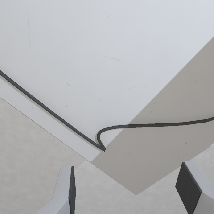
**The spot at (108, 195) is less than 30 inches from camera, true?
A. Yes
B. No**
B

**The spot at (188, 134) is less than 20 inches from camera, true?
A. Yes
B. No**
A

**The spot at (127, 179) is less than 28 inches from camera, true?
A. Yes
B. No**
A

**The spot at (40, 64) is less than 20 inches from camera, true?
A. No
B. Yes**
B

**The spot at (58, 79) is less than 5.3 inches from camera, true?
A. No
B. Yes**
A

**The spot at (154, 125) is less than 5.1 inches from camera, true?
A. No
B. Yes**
A

